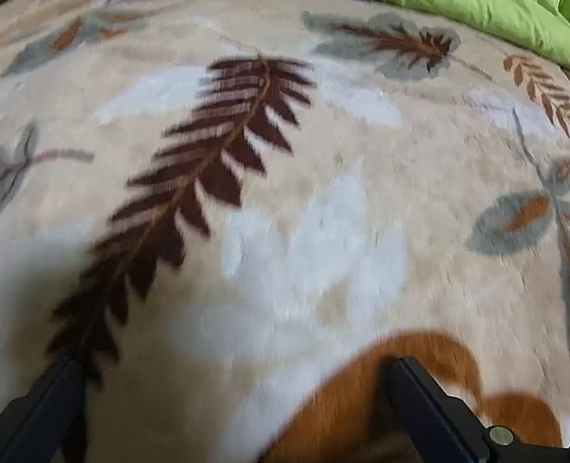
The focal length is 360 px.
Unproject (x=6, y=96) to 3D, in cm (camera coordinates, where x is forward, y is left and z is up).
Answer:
(19.7, 20.8, 10.9)

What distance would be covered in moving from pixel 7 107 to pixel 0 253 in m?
0.141

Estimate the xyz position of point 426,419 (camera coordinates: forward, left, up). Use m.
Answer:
(0.079, -0.039, -0.048)

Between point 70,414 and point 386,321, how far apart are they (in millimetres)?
105

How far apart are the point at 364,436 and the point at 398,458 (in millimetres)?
14

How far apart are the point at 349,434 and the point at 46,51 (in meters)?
0.355

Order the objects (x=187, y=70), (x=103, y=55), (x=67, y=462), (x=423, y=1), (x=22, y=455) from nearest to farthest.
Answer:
(x=22, y=455) < (x=67, y=462) < (x=187, y=70) < (x=103, y=55) < (x=423, y=1)

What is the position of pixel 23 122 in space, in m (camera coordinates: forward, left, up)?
(0.171, 0.160, 0.073)

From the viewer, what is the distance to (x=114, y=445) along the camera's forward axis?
8.2 centimetres

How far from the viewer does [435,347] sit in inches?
4.28

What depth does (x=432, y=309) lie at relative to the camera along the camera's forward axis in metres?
0.118

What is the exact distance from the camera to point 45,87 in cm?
19.5

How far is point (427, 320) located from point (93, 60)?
265 millimetres

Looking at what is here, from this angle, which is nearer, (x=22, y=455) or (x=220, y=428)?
(x=22, y=455)

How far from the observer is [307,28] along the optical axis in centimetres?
24.6

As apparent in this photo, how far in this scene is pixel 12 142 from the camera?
161 mm

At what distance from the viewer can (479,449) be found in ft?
0.199

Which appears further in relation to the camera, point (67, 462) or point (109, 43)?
point (109, 43)

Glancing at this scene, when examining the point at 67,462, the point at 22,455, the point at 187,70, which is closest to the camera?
the point at 22,455

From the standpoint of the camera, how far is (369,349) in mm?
108

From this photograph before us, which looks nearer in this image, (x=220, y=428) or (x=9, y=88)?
(x=220, y=428)

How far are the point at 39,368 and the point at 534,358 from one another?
0.181m

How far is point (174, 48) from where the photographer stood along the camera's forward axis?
22.1 centimetres
